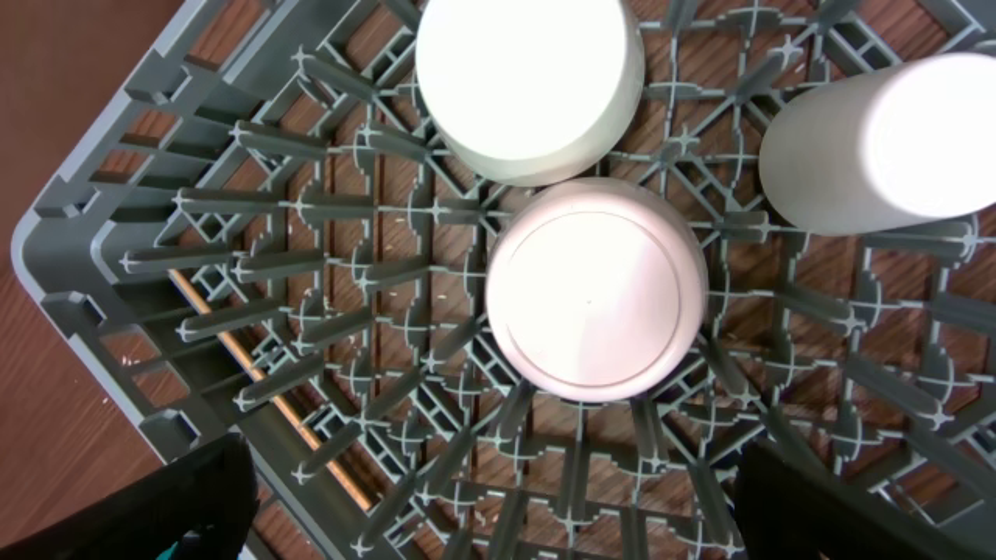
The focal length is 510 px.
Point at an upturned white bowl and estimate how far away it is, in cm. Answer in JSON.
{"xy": [529, 78], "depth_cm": 22.8}
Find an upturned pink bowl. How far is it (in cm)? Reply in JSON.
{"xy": [593, 288], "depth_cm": 23.0}
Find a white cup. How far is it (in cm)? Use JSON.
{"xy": [880, 140], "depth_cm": 18.0}
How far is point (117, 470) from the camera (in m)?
0.432
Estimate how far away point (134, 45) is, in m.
0.356
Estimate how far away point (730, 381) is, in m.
0.233
